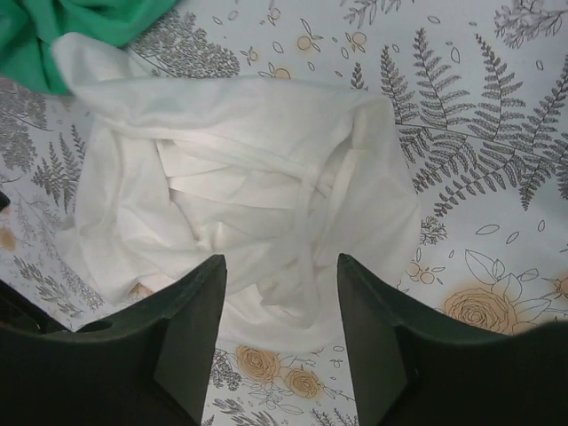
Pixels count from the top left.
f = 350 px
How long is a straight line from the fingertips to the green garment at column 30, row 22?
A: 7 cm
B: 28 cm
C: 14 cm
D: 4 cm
B
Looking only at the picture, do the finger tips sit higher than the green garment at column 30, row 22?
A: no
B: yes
A
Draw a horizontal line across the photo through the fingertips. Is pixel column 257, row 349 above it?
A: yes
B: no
B
